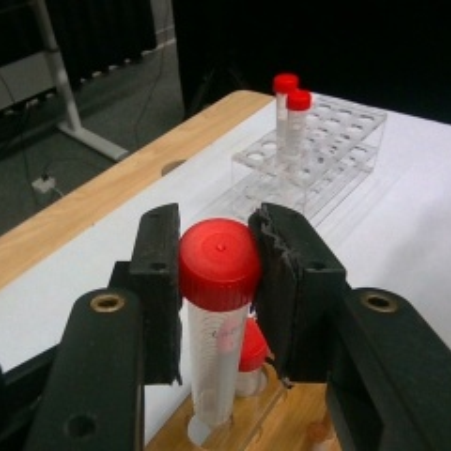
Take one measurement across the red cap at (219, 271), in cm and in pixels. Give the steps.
True size ≈ 2.1 cm
Endpoints: (219, 218), (219, 311)
Size in the image = 311 - 218 = 93 px
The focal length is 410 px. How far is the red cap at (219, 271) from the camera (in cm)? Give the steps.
Depth = focal length · true size / size in the image = 410 · 2.1 / 93 = 9.3 cm
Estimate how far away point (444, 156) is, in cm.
46.8
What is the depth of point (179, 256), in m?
0.088
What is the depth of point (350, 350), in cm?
6.6
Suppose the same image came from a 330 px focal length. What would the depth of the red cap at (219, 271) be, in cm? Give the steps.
Depth = focal length · true size / size in the image = 330 · 2.1 / 93 = 7.5 cm
